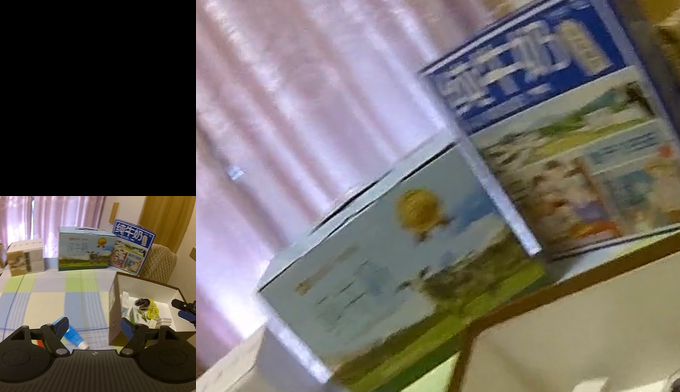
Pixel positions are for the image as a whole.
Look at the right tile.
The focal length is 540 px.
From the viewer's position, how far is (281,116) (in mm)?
1526

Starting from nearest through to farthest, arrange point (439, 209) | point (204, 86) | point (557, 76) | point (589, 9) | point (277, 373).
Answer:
point (589, 9) < point (557, 76) < point (439, 209) < point (277, 373) < point (204, 86)

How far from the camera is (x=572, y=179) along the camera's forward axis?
580mm

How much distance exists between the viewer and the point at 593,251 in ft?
2.022

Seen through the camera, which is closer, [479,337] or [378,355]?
[479,337]

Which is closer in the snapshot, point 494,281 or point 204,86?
point 494,281

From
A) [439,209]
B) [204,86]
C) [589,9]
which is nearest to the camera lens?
[589,9]

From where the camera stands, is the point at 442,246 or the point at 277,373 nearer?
the point at 442,246

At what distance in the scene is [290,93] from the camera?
4.951 ft

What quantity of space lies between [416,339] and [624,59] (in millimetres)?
375

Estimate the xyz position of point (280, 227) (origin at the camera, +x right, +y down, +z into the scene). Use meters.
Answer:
(-0.479, 0.078, 1.602)

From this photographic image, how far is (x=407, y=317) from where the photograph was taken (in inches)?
23.56

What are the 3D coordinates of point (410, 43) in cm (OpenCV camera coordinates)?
(-8.4, -41.7, 144.2)

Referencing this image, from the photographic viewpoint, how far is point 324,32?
1461mm

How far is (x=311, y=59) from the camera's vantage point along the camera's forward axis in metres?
1.486

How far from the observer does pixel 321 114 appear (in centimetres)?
153.0

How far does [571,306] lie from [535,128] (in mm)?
246

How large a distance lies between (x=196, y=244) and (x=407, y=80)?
0.833m

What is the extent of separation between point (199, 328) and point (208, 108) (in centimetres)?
73.5

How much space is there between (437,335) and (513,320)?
23.2 centimetres

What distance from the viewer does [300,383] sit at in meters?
0.679

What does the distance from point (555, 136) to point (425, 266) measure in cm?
19.4

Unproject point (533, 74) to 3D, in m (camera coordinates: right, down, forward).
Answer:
(0.091, -0.124, 0.535)
